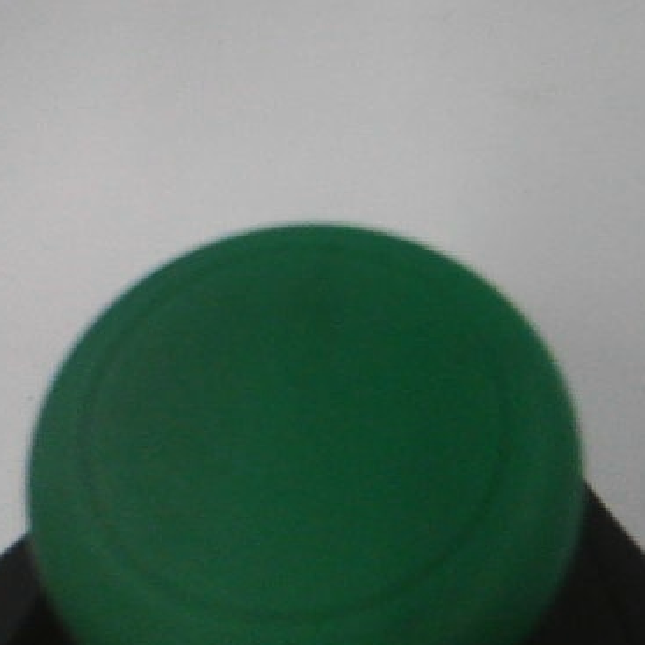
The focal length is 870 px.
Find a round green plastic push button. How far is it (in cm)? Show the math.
Pixel: (306, 482)
Edge pixels: (30, 483), (580, 483)
Apparent span = 580 - 30 = 550 px
Real span ~ 4.3 cm
Distance = focal length * real span / apparent span = 870 * 4.3 / 550 = 6.8 cm
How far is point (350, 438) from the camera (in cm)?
6.8
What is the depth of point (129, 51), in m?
0.218
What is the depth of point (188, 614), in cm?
6.1
